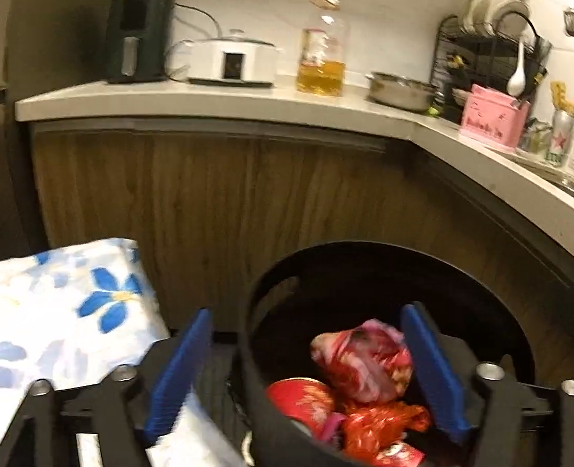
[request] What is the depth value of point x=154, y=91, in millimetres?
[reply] 598 mm
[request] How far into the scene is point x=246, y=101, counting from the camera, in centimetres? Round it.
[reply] 61 cm
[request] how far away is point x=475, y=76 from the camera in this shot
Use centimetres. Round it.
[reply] 88 cm
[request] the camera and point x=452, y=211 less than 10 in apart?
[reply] nope
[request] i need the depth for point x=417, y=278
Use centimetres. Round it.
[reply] 30 cm
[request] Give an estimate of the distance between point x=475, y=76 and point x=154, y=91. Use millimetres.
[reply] 1021 mm
